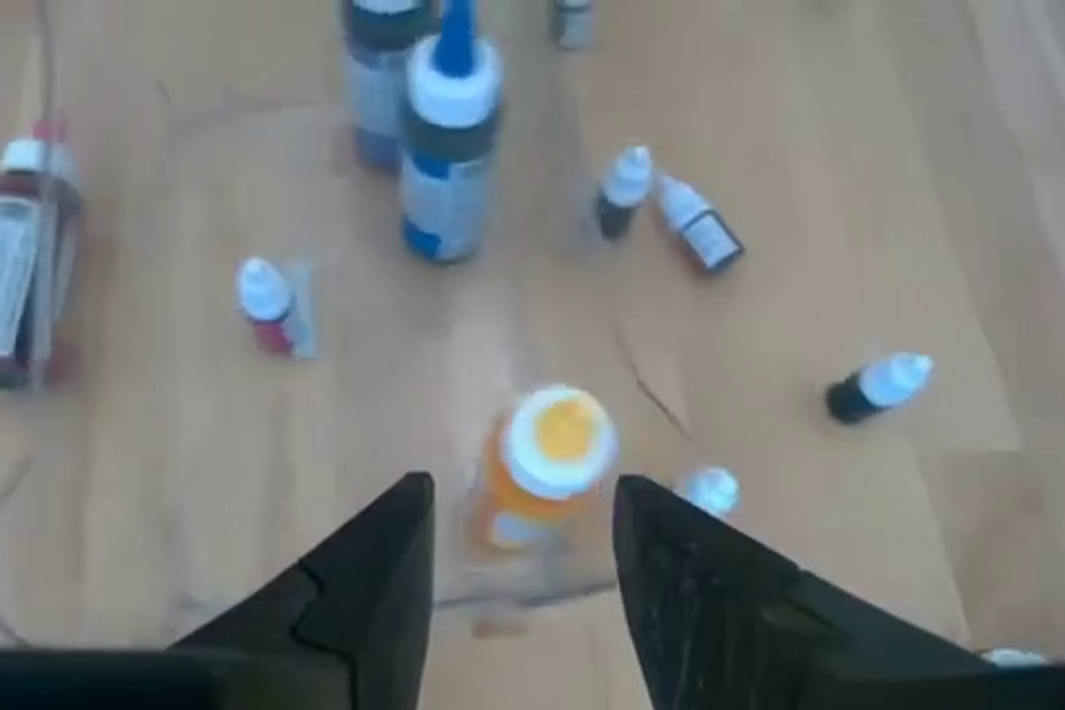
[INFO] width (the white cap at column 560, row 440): 2.8 centimetres
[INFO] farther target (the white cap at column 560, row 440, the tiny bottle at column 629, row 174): the tiny bottle
